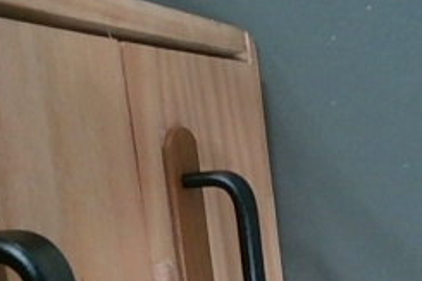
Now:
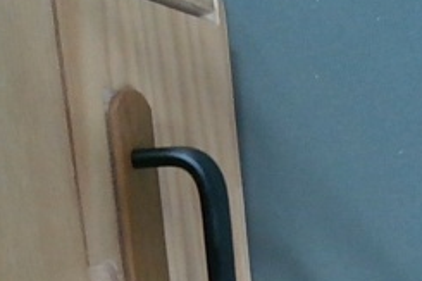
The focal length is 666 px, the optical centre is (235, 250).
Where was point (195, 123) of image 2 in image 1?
[232, 147]
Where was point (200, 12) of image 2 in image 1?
[234, 55]
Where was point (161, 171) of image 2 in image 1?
[204, 190]
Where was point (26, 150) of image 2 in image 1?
[108, 181]
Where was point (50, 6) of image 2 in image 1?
[122, 72]
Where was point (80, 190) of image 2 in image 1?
[145, 207]
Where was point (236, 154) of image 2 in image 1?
[267, 168]
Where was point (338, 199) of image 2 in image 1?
[354, 205]
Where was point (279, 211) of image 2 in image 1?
[305, 216]
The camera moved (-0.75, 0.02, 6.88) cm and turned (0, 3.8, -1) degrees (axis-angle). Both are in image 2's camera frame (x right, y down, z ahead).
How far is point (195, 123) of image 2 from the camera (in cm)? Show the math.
In image 1: (232, 147)
Lens distortion: small
Without the rotation = (232, 147) rotated by (0, -3.8, 1) degrees = (190, 146)
Disparity in y = 146 - 123 = 23 px
Pixels from centre = 146 - 250 = -104 px
Depth = (focal length * move down - pixels from centre * move ahead) / disparity = (666 * 0.02 - (-104) * 6.88) / 23 = (13.32 - (-715.52)) / 23 = 728.84 / 23 = 31.7 cm
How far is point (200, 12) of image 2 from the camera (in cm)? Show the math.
In image 1: (234, 55)
Lens distortion: small
Without the rotation = (234, 55) rotated by (0, -3.8, 1) degrees = (193, 54)
Disparity in y = 54 - 12 = 42 px
Pixels from centre = 54 - 250 = -196 px
Depth = (focal length * move down - pixels from centre * move ahead) / disparity = (666 * 0.02 - (-196) * 6.88) / 42 = (13.32 - (-1348.48)) / 42 = 1361.8 / 42 = 32.4 cm
